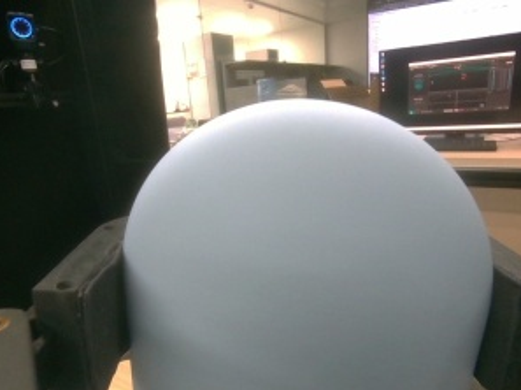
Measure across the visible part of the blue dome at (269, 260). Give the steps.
Physical span ≈ 7.2 cm
Opposite edges: (127, 260), (492, 260)
Apparent span = 492 - 127 = 365 px
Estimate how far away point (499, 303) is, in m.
0.074
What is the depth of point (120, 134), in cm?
131.1
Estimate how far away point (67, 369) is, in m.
0.069
